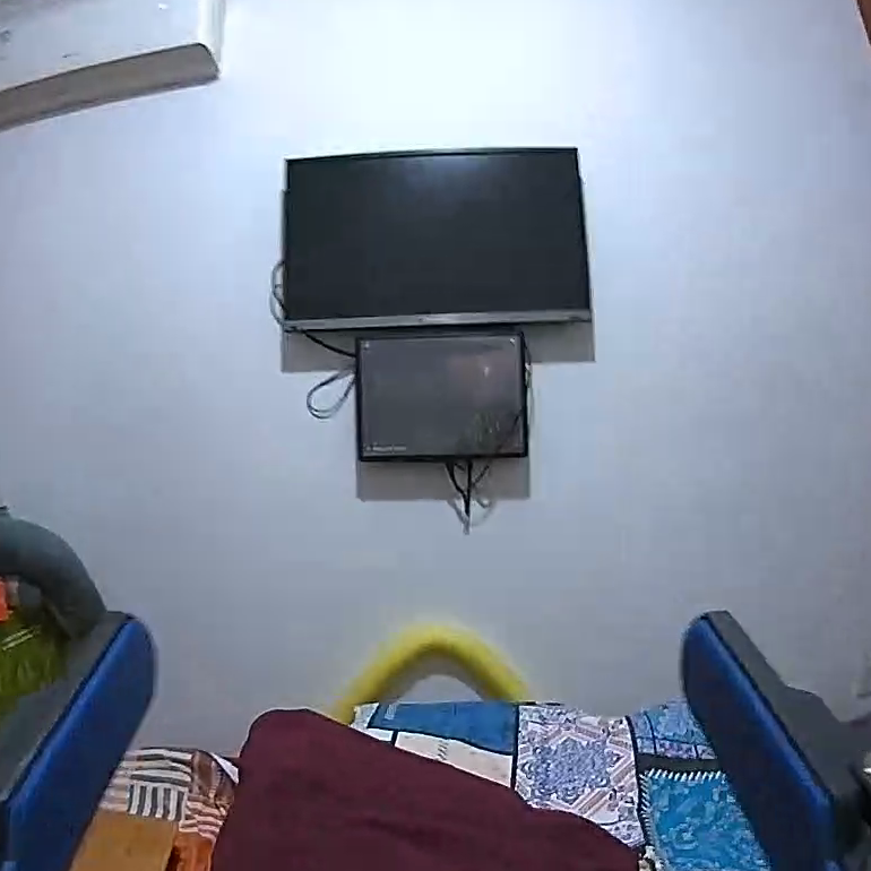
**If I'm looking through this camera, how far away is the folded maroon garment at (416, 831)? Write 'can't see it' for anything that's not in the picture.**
0.47 m

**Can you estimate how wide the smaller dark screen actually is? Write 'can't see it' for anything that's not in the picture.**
0.39 m

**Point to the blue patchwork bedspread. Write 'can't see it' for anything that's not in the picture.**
(699, 831)

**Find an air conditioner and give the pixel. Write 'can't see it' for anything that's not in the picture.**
(94, 57)

